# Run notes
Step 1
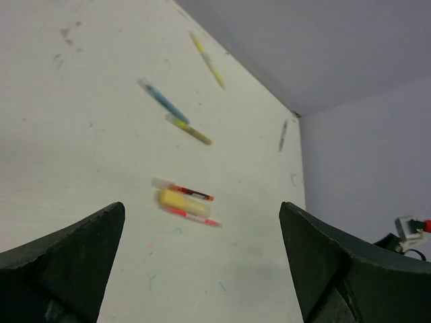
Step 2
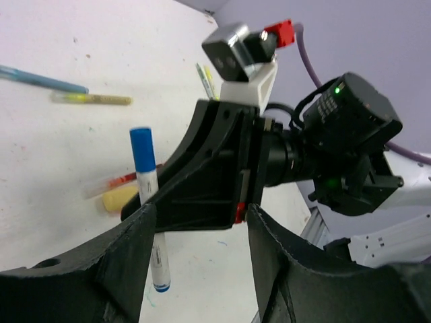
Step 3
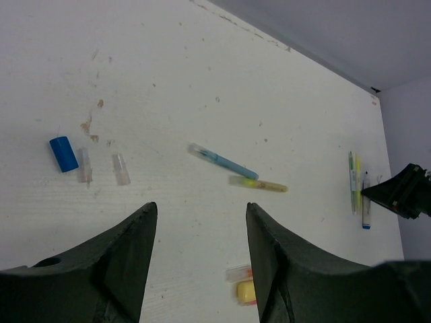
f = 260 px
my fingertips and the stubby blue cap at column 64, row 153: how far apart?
approximately 16.1 centimeters
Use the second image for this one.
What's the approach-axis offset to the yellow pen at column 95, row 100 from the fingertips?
approximately 22.6 centimeters
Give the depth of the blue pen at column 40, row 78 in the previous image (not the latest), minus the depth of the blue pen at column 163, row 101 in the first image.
-15.7 centimeters
